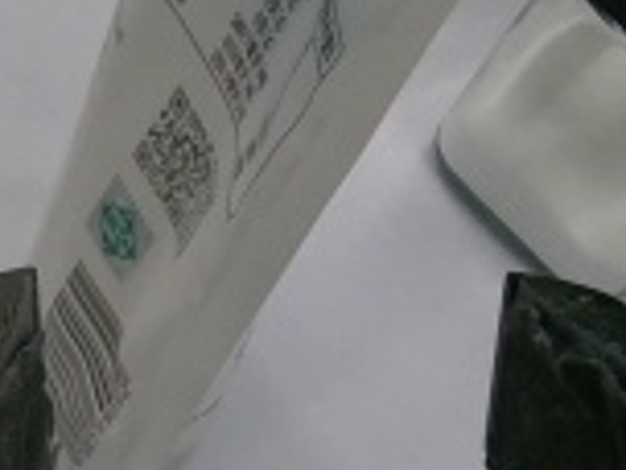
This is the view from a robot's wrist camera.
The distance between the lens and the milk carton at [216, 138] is 126 millimetres.
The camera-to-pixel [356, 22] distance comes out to 106 millimetres.
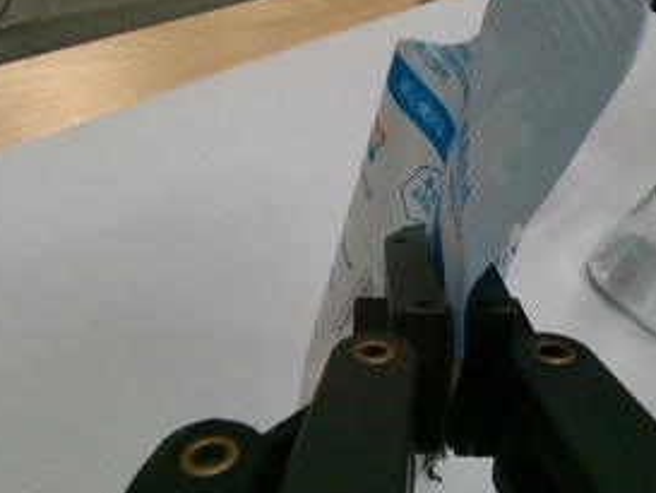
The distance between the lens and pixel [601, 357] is 262 millimetres.
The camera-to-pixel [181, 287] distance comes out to 246 millimetres.
